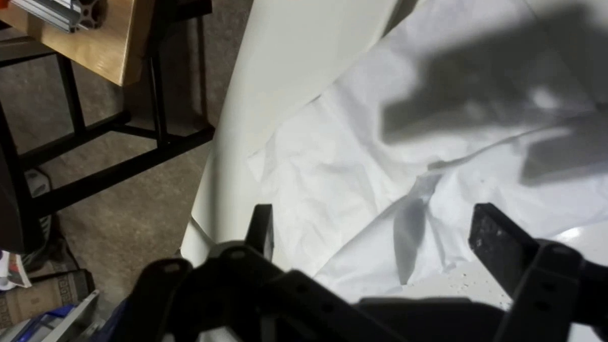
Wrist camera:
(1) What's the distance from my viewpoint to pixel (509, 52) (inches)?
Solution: 6.9 in
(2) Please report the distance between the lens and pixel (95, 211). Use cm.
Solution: 171.0 cm
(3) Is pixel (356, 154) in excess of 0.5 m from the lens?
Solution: no
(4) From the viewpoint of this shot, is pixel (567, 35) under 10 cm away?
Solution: no
